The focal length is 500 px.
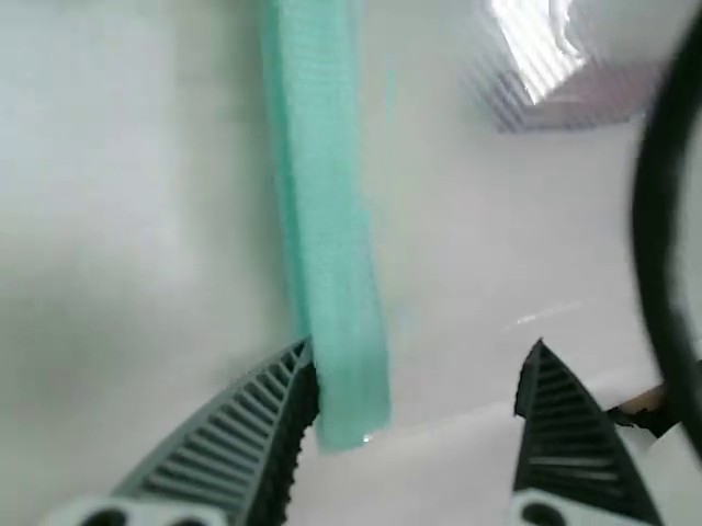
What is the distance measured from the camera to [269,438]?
0.094 metres

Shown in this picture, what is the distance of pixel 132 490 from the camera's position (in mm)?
82

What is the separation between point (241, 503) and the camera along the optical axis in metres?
0.081

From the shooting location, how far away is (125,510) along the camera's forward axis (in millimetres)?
76

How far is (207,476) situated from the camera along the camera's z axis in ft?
0.280

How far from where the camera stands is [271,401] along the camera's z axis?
10.3 centimetres

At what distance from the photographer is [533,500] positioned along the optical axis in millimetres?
78

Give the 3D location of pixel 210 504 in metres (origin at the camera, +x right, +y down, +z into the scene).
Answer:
(-0.021, 0.040, 0.082)

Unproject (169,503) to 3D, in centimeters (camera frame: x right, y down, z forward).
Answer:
(-2.7, 3.9, 7.9)

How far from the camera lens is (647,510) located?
3.02 inches

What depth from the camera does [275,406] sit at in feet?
0.337
